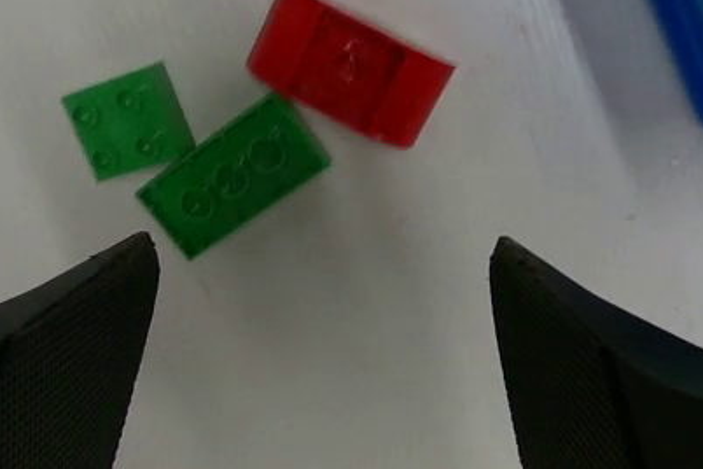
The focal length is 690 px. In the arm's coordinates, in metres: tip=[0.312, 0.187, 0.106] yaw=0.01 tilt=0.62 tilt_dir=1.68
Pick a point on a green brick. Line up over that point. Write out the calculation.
Green brick: pixel (266, 151)
Going straight down, the gripper lands at: (352, 148)
Offset right in the image: about -0.029 m
Offset up in the image: about 0.000 m
Image right, in the arm's axes = (cos(yaw), sin(yaw)) = (cos(0.01), sin(0.01)) = (1.000, 0.010)
Image up, in the arm's axes = (-sin(yaw), cos(yaw)) = (-0.010, 1.000)
Move = offset right * image right + offset up * image up = -0.029 * (1.000, 0.010) + 0.000 * (-0.010, 1.000) = (-0.029, 0.000) m
Target = tip + move = (0.312, 0.187) + (-0.029, 0.000) = (0.283, 0.187) m
Length of the move = sqrt((-0.029)^2 + 0.000^2) = 0.029 m
Lined up before moving (within 0.02 m)? 0.029 >= 0.02, so no
